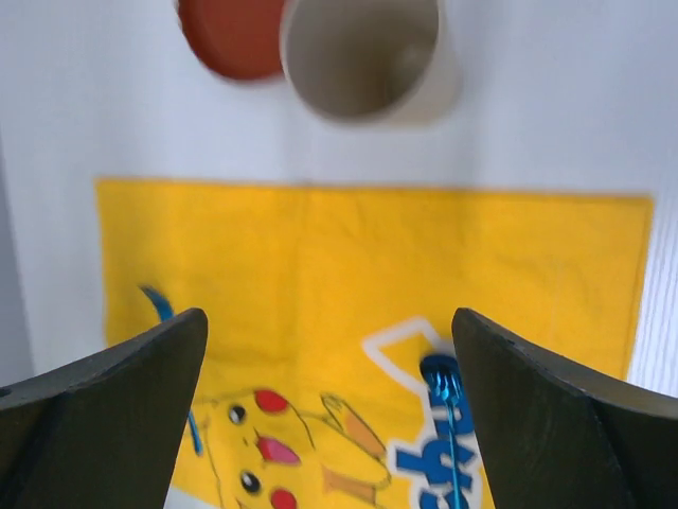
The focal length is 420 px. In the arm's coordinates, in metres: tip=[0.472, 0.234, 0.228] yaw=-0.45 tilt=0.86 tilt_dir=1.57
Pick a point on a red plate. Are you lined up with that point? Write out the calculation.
Red plate: at (231, 34)
Where the gripper would land if lowered straight down: (443, 257)
Offset right in the image ≈ -0.197 m
Offset up in the image ≈ 0.195 m
Image right, in the arm's axes = (cos(yaw), sin(yaw)) = (cos(-0.45), sin(-0.45)) = (0.900, -0.435)
Image up, in the arm's axes = (-sin(yaw), cos(yaw)) = (0.435, 0.900)
Move = offset right × image right + offset up × image up = -0.197 × (0.900, -0.435) + 0.195 × (0.435, 0.900) = (-0.092, 0.261) m
Target = tip + move = (0.472, 0.234) + (-0.092, 0.261) = (0.380, 0.495) m
Distance to move = √((-0.092)² + 0.261²) = 0.277 m
Lined up (within 0.02 m)? 0.277 ≥ 0.02, so no
